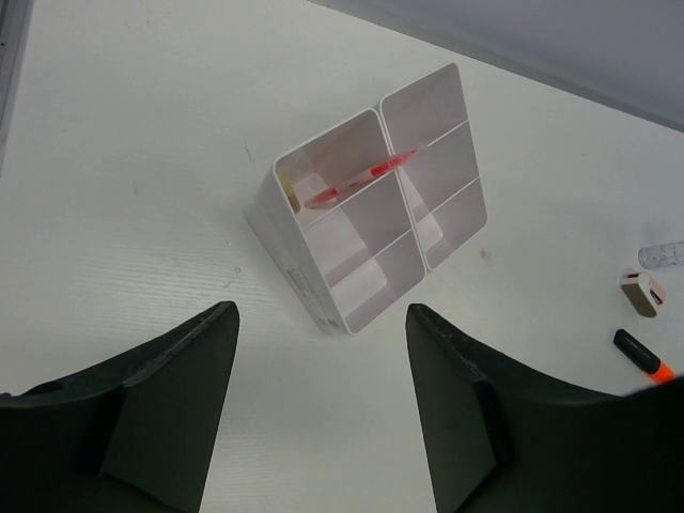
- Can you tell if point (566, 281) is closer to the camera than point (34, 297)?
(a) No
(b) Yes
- a
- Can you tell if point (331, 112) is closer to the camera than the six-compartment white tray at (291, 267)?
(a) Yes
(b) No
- b
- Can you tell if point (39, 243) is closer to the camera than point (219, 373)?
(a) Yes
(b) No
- b
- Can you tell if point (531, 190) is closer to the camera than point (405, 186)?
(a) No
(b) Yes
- a
